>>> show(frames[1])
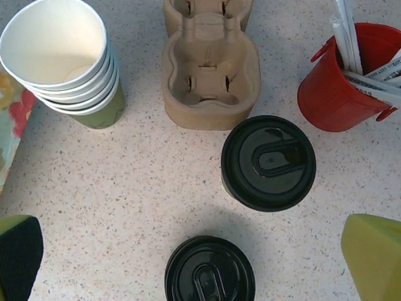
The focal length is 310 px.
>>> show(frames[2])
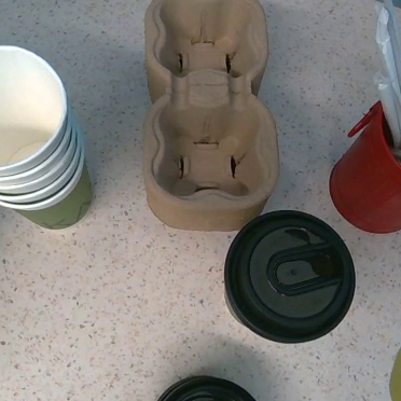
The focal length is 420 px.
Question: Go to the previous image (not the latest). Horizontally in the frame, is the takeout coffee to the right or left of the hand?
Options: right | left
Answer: right

